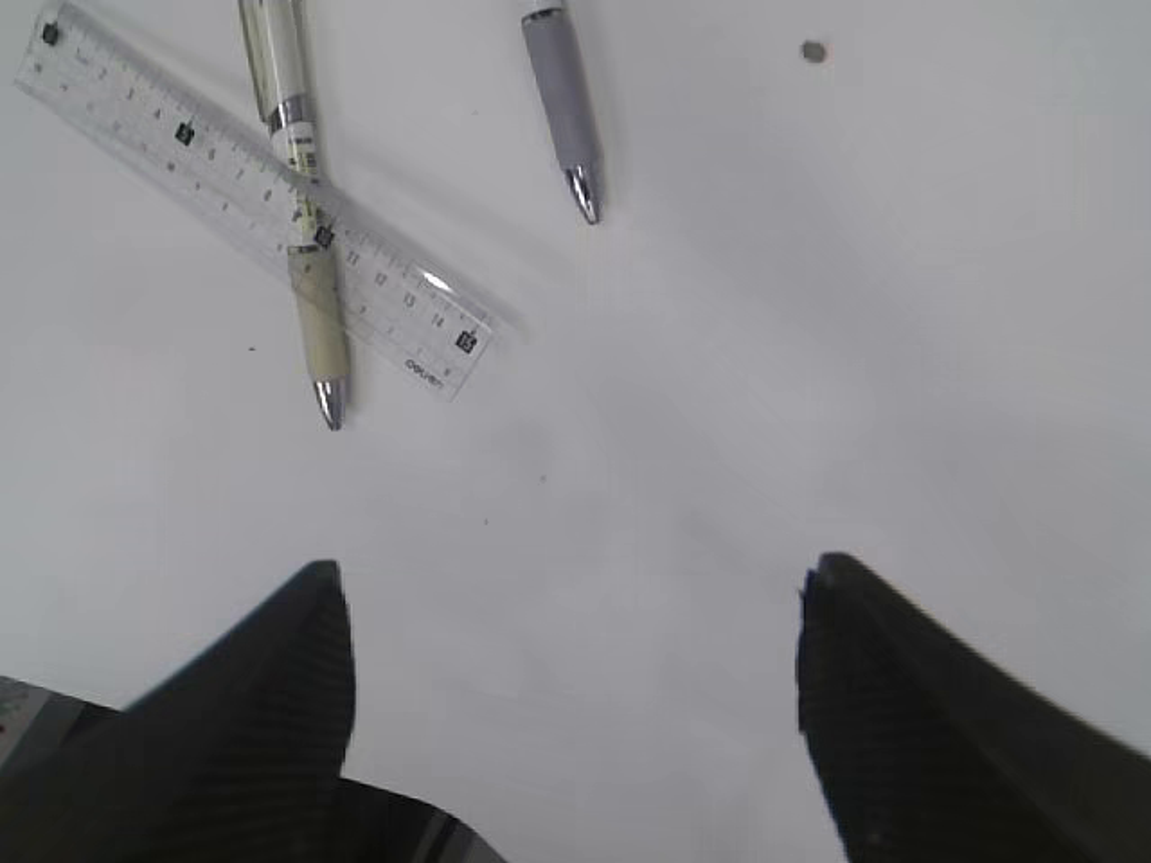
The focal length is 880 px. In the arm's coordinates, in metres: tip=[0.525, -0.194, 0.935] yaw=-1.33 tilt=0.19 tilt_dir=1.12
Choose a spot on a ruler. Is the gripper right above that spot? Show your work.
Ruler: at (409, 306)
Going straight down, the gripper lands at: (632, 337)
Error right in the picture: about -0.061 m
Error up in the picture: about 0.010 m
Picture right, in the arm's axes = (cos(yaw), sin(yaw)) = (cos(-1.33), sin(-1.33)) = (0.238, -0.971)
Picture up, in the arm's axes = (-sin(yaw), cos(yaw)) = (0.971, 0.238)
Move = error right * picture right + error up * picture up = -0.061 * (0.238, -0.971) + 0.010 * (0.971, 0.238) = (-0.005, 0.062) m
Target = tip + move = (0.525, -0.194) + (-0.005, 0.062) = (0.520, -0.132) m
Distance to move = sqrt((-0.005)^2 + 0.062^2) = 0.062 m
Lined up (within 0.02 m)? 0.062 >= 0.02, so no
